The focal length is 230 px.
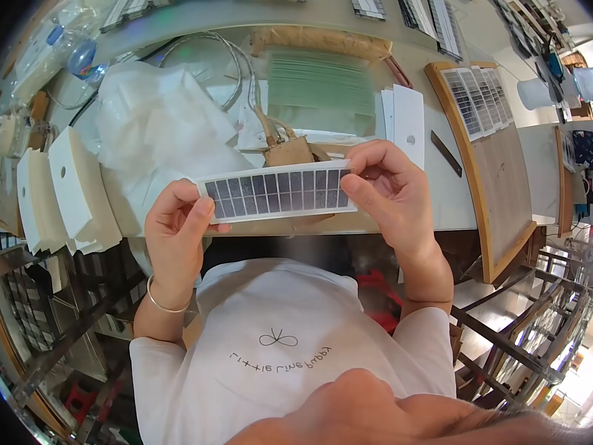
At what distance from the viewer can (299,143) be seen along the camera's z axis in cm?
25.0

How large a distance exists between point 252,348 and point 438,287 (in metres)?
0.283

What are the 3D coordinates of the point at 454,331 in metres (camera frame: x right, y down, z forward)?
(0.799, 0.560, 0.859)

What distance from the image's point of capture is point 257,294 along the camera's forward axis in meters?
0.338

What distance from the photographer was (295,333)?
10.77 inches

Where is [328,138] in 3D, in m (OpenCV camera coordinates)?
(0.041, -0.112, 0.288)

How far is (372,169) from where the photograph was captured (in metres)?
0.224

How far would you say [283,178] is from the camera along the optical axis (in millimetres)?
191

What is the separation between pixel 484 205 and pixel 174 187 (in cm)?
50.4

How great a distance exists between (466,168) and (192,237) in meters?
0.453

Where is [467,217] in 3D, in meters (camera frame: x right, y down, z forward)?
(0.334, -0.011, 0.357)

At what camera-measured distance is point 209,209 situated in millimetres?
196

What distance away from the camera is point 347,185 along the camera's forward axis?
185 mm

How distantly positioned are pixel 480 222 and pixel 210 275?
58.1 centimetres

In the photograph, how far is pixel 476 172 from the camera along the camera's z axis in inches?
12.86

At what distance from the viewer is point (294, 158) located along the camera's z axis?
25.0cm

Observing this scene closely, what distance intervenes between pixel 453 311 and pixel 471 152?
1.011 meters
